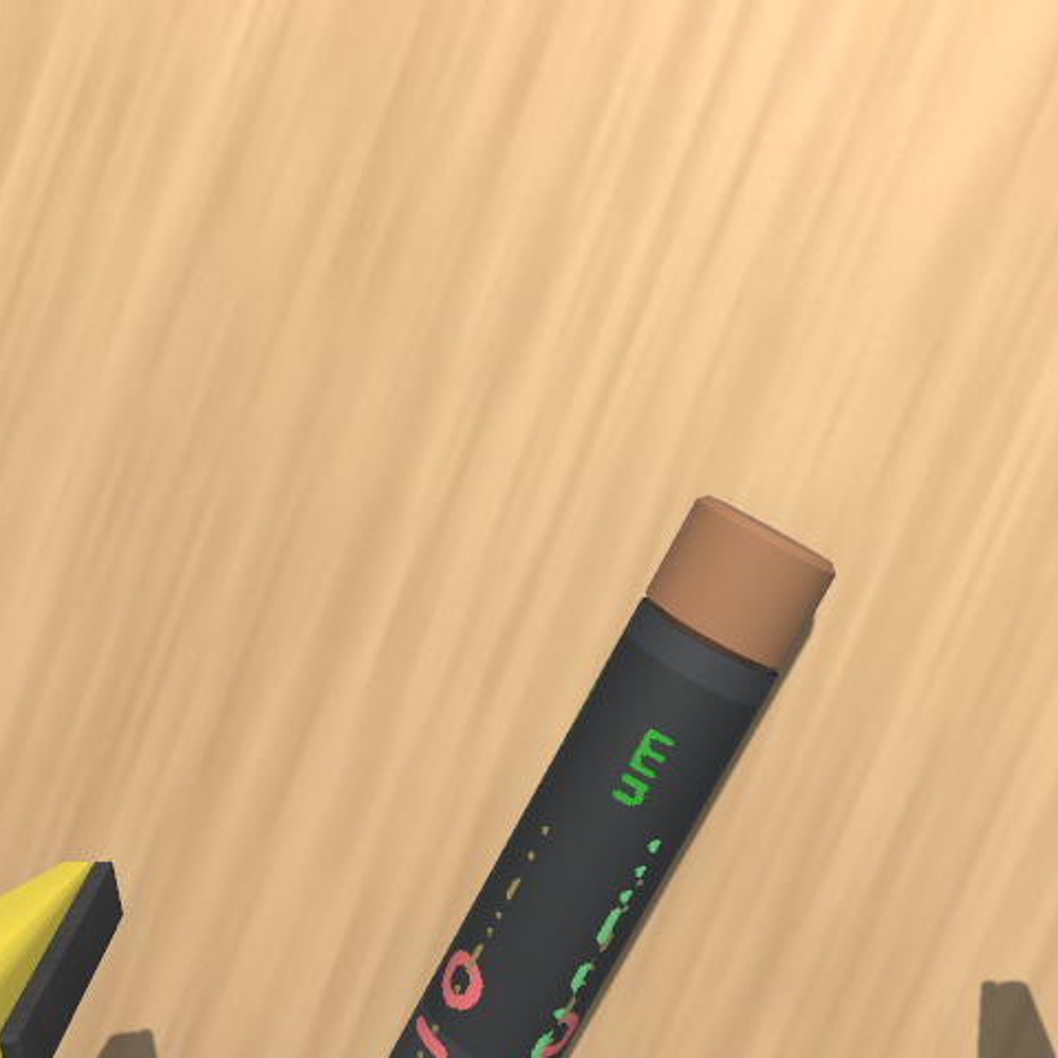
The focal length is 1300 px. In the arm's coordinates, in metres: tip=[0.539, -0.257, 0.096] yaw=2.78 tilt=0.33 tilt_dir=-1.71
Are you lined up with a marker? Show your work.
Marker: at (622, 790)
Going straight down, the gripper lands at: (615, 823)
Gap right in the picture: about 0.001 m
Gap up in the picture: about 0.004 m
Picture right, in the arm's axes = (cos(yaw), sin(yaw)) = (cos(2.78), sin(2.78)) = (-0.935, 0.354)
Picture up, in the arm's axes = (-sin(yaw), cos(yaw)) = (-0.354, -0.935)
Move = gap right * picture right + gap up * picture up = 0.001 * (-0.935, 0.354) + 0.004 * (-0.354, -0.935) = (-0.002, -0.003) m
Goal = tip + move = (0.539, -0.257) + (-0.002, -0.003) = (0.537, -0.260) m
Length of the move = sqrt((-0.002)^2 + (-0.003)^2) = 0.004 m
Lined up (within 0.02 m)? 0.004 < 0.02, so yes
